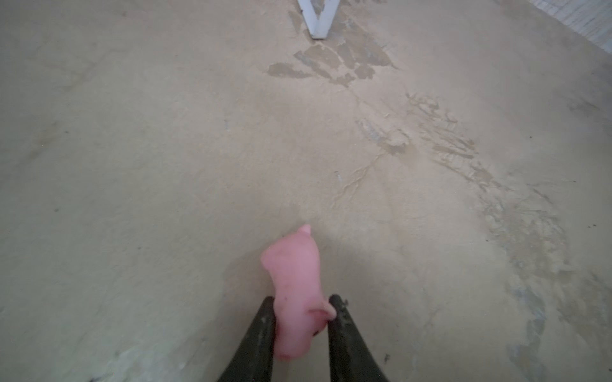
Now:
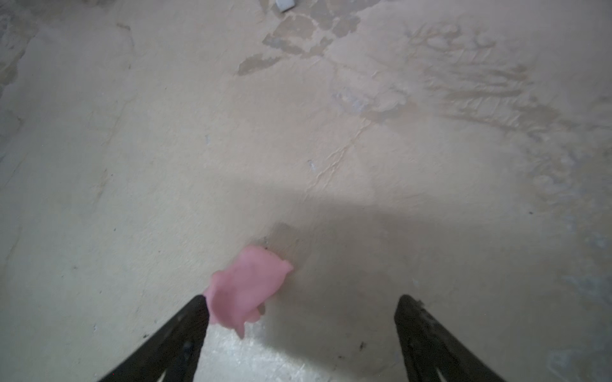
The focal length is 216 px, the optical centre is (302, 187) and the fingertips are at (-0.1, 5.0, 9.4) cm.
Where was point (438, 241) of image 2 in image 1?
[437, 257]
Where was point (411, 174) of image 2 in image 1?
[415, 199]
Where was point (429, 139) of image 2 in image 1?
[425, 175]
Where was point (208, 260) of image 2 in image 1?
[217, 264]
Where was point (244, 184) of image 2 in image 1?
[269, 182]
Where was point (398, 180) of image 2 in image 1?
[407, 202]
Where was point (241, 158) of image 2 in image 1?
[267, 153]
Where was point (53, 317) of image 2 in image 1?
out of view
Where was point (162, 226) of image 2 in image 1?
[150, 214]
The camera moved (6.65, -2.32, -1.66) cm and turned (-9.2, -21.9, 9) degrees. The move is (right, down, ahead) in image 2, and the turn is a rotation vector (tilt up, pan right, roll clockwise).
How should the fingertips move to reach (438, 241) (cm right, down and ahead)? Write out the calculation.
Same point in image 1: (437, 257)
Lens distortion: small
Without the rotation = (437, 257) rotated by (9.2, 21.9, -9) degrees = (600, 204)
Shift in x = 600 - 438 = 162 px
Pixels from centre = 600 - 302 = 298 px
Depth = (focal length * move right - pixels from centre * move ahead) / shift = (216 * 6.65 - 298 * (-1.66)) / 162 = (1436.4 - (-494.68)) / 162 = 1931.08 / 162 = 11.9 cm
Right of the camera ≈ 7.5 cm
Down from the camera ≈ 2.8 cm
From the fingertips = (right, down, depth) - fingertips = (7.5, 2.8, 11.9) - (-0.1, 5.0, 9.4) = (7.6, -2.2, 2.5) cm
Between the fingers? no
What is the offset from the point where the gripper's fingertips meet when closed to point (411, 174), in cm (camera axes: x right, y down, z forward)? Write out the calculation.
Same point in image 1: (415, 199)
Lens distortion: small
Without the rotation = (415, 199) rotated by (9.2, 21.9, -9) degrees = (555, 129)
Shift in x = 555 - 411 = 144 px
Pixels from centre = 555 - 302 = 253 px
Depth = (focal length * move right - pixels from centre * move ahead) / shift = (216 * 6.65 - 253 * (-1.66)) / 144 = (1436.4 - (-419.98)) / 144 = 1856.38 / 144 = 12.9 cm
Right of the camera = (x - centre x) * depth / focal length = (411 - 302) * 12.9 / 216 = 6.5 cm
Down from the camera = (y - centre y) * depth / focal length = (174 - 187) * 12.9 / 216 = -0.8 cm
From the fingertips = (right, down, depth) - fingertips = (6.5, -0.8, 12.9) - (-0.1, 5.0, 9.4) = (6.6, -5.8, 3.5) cm
Between the fingers? no
